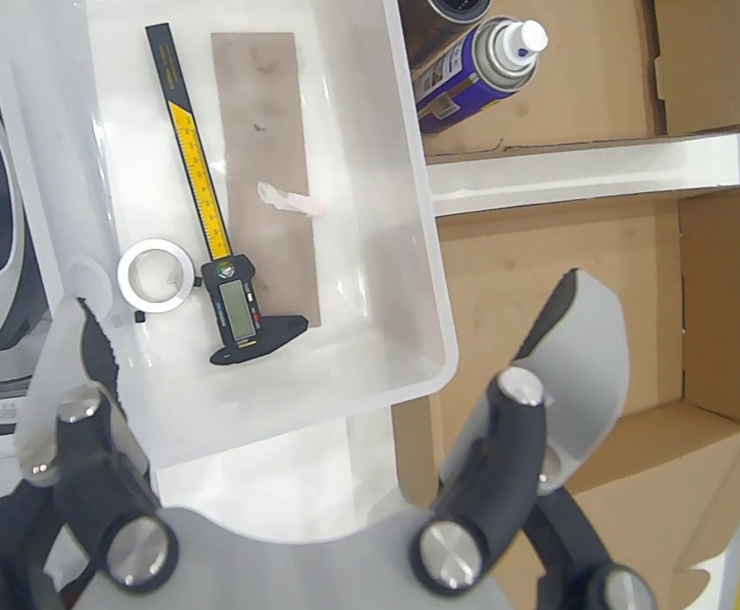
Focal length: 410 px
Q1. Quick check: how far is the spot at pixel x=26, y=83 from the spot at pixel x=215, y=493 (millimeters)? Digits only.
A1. 289

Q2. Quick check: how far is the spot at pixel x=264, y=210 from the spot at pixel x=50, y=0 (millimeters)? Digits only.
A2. 192

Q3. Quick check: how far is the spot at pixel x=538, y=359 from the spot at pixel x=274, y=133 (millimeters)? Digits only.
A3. 255

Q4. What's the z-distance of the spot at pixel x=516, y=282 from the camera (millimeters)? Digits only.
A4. 370

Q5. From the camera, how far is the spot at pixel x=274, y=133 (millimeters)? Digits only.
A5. 279

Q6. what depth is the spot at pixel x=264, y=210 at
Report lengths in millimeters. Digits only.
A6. 284

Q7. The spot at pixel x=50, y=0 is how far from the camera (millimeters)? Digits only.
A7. 208

